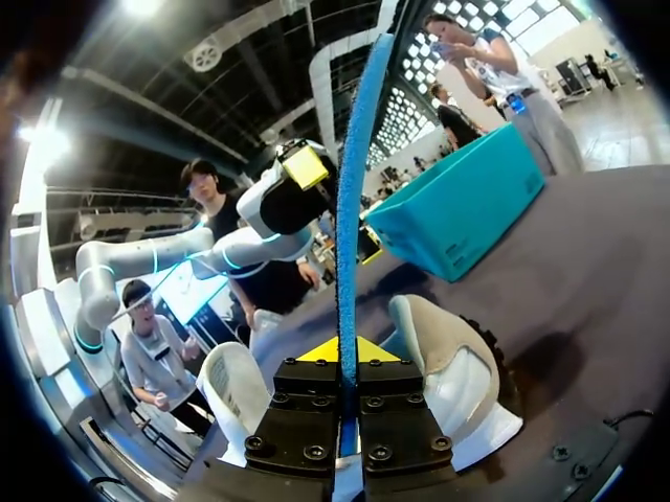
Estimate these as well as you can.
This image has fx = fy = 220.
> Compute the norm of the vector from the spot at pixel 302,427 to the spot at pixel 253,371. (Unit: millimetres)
~90 millimetres
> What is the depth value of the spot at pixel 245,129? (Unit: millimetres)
The camera is 4976 millimetres from the spot at pixel 245,129.
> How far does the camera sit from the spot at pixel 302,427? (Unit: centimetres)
Its depth is about 5.4 centimetres.
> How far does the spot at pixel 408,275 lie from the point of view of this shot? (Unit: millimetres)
Somewhere near 437 millimetres.
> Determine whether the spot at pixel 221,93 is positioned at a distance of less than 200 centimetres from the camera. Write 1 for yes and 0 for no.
0
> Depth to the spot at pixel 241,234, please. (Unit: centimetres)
That's 50.2 centimetres.
